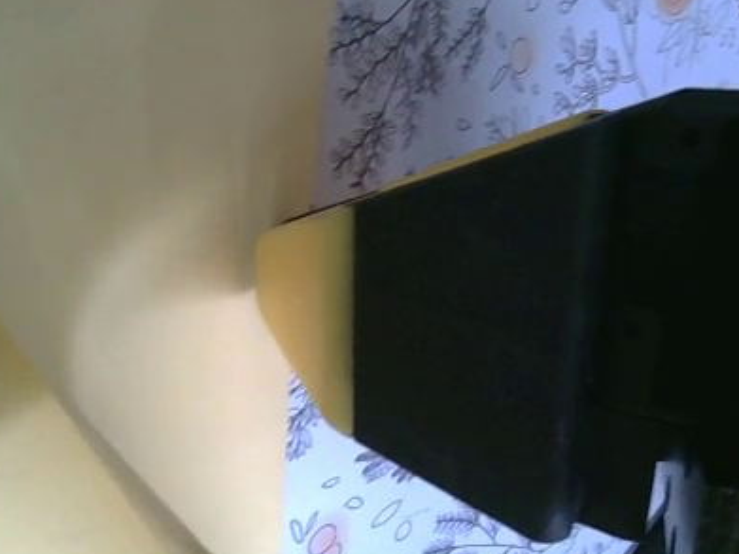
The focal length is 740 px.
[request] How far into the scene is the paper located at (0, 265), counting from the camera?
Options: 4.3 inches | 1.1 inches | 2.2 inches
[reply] 4.3 inches
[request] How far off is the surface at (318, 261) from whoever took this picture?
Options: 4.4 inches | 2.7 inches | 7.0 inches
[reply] 4.4 inches
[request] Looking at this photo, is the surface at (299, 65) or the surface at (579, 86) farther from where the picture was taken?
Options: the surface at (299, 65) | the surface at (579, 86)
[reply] the surface at (579, 86)
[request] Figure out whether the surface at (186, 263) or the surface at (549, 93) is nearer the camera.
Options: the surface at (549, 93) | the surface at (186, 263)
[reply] the surface at (186, 263)
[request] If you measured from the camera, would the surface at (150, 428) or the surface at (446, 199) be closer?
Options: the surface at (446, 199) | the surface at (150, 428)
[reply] the surface at (446, 199)
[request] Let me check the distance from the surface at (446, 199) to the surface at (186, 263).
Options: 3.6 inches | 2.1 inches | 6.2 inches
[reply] 2.1 inches
